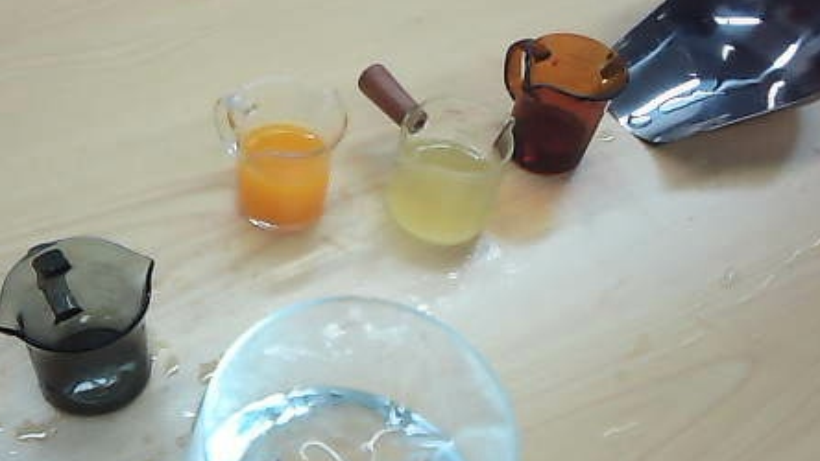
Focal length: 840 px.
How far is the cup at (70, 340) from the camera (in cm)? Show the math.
Real span ≈ 7.7 cm
Endpoints: (68, 411), (74, 238)
Span in the image = √((74 - 68)² + (411 - 238)²) = 173 px
Depth = focal length × real span / span in the image = 840 × 7.7 / 173 = 37.4 cm
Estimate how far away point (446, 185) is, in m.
0.447
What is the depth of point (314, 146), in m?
0.446
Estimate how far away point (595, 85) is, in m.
0.476
